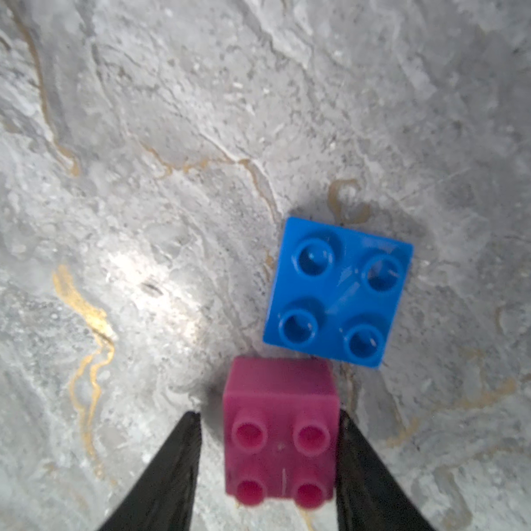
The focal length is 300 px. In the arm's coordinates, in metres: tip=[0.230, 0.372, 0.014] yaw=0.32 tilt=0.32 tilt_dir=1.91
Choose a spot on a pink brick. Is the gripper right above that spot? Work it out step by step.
Pink brick: pixel (280, 441)
Spot straight below the gripper: (269, 429)
Gap right in the picture: about 0.003 m
Gap up in the picture: about 0.007 m, ignoring height (the point only appears below the landing spot because of the viewpoint)
Picture right, in the arm's axes = (cos(yaw), sin(yaw)) = (cos(0.32), sin(0.32)) = (0.949, 0.315)
Picture up, in the arm's axes = (-sin(yaw), cos(yaw)) = (-0.315, 0.949)
Move = gap right * picture right + gap up * picture up = 0.003 * (0.949, 0.315) + 0.007 * (-0.315, 0.949) = (0.001, 0.008) m
Target = tip + move = (0.230, 0.372) + (0.001, 0.008) = (0.231, 0.380) m
Distance to move = sqrt(0.001^2 + 0.008^2) = 0.008 m
Lined up (within 0.02 m)? 0.008 < 0.02, so yes
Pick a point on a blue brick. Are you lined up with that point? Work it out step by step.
Blue brick: pixel (338, 292)
Spot straight below the gripper: (269, 429)
Gap right in the picture: about 0.019 m
Gap up in the picture: about 0.044 m
Picture right, in the arm's axes = (cos(yaw), sin(yaw)) = (cos(0.32), sin(0.32)) = (0.949, 0.315)
Picture up, in the arm's axes = (-sin(yaw), cos(yaw)) = (-0.315, 0.949)
Move = gap right * picture right + gap up * picture up = 0.019 * (0.949, 0.315) + 0.044 * (-0.315, 0.949) = (0.004, 0.048) m
Target = tip + move = (0.230, 0.372) + (0.004, 0.048) = (0.234, 0.420) m
Distance to move = sqrt(0.004^2 + 0.048^2) = 0.048 m
Lined up (within 0.02 m)? 0.048 >= 0.02, so no
